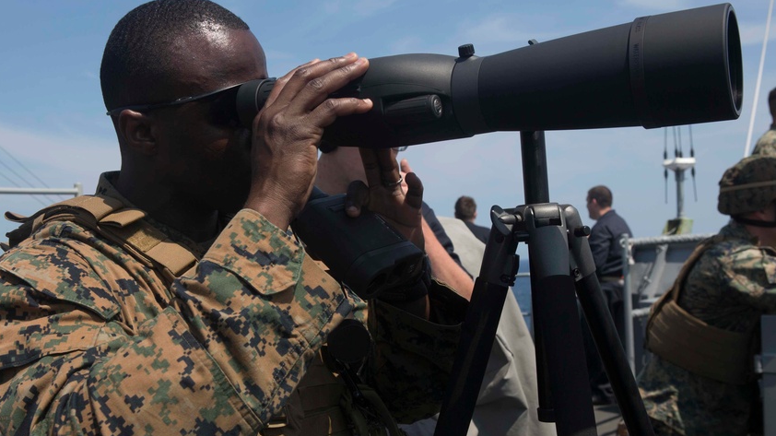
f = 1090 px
deeper object, the tactical vest at (x=698, y=335) vs the shoulder strap at (x=110, y=227): The tactical vest
pixel (x=134, y=376)-the black sunglasses closer to camera: Pixel (x=134, y=376)
camera range to pixel (x=411, y=314): 1180 mm
